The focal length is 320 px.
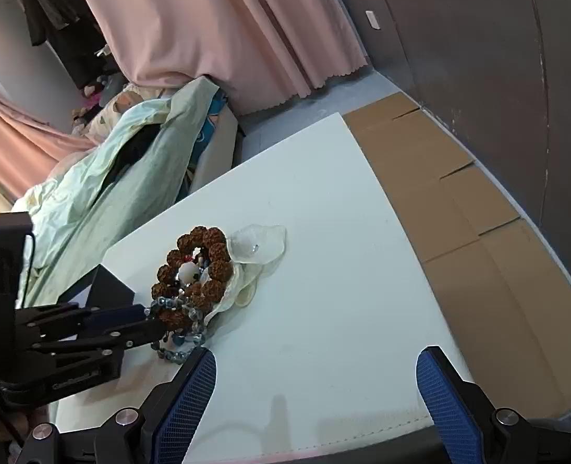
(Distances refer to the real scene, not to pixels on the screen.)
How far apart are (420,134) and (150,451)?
1158 millimetres

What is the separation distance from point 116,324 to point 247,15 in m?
1.622

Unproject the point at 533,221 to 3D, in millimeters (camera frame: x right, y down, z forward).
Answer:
(571, -41, 587)

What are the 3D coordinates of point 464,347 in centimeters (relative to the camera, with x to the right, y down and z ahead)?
(33.5, 21.1, 50.6)

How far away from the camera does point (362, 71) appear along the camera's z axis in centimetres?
169.0

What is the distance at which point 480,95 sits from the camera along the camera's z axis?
0.618 metres

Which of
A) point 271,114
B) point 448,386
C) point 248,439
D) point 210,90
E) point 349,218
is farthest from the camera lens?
point 271,114

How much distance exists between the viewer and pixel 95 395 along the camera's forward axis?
267 mm

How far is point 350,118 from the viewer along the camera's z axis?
135.4cm

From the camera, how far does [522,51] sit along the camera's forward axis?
1.213 ft

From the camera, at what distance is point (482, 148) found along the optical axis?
754 mm

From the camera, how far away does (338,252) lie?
227mm

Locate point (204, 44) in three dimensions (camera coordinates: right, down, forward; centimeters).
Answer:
(-43.8, -98.9, 144.8)

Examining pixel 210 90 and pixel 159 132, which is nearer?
pixel 159 132

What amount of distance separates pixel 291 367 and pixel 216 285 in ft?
0.314

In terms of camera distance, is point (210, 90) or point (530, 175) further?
point (210, 90)

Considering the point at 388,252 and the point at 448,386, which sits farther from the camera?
the point at 388,252

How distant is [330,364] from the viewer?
17.1 cm

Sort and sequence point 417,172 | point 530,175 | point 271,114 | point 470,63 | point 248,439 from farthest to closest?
point 271,114
point 417,172
point 470,63
point 530,175
point 248,439

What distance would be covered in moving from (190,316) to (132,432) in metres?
0.175

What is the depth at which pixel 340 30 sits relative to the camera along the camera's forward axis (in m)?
1.440

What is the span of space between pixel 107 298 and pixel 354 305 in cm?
26.9

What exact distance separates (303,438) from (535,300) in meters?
0.590
